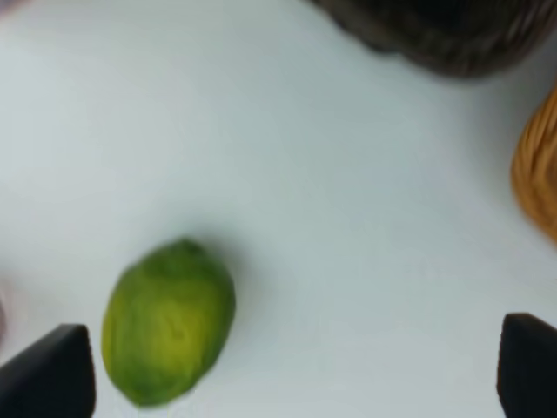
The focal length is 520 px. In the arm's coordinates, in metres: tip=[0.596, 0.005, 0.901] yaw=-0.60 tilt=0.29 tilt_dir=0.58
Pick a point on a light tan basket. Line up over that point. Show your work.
Light tan basket: at (539, 174)
Going straight down, the gripper lands at: (249, 229)
Error right in the picture ≈ 0.124 m
Error up in the picture ≈ 0.031 m
Picture right, in the arm's axes = (cos(yaw), sin(yaw)) = (cos(-0.60), sin(-0.60)) = (0.825, -0.565)
Picture up, in the arm's axes = (-sin(yaw), cos(yaw)) = (0.565, 0.825)
Move = error right · picture right + error up · picture up = 0.124 · (0.825, -0.565) + 0.031 · (0.565, 0.825) = (0.120, -0.044) m
Goal = tip + move = (0.596, 0.005) + (0.120, -0.044) = (0.716, -0.039) m
Distance to move = √(0.120² + (-0.044)²) = 0.128 m
Already lined up (within 0.02 m)? 0.128 ≥ 0.02, so no
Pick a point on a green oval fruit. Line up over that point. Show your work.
Green oval fruit: at (170, 321)
Going straight down, the gripper lands at: (249, 229)
Error right in the picture ≈ -0.040 m
Error up in the picture ≈ -0.031 m
Picture right, in the arm's axes = (cos(yaw), sin(yaw)) = (cos(-0.60), sin(-0.60)) = (0.825, -0.565)
Picture up, in the arm's axes = (-sin(yaw), cos(yaw)) = (0.565, 0.825)
Move = error right · picture right + error up · picture up = -0.040 · (0.825, -0.565) + (-0.031) · (0.565, 0.825) = (-0.051, -0.003) m
Goal = tip + move = (0.596, 0.005) + (-0.051, -0.003) = (0.545, 0.002) m
Distance to move = √((-0.051)² + (-0.003)²) = 0.051 m
Already lined up (within 0.02 m)? 0.051 ≥ 0.02, so no
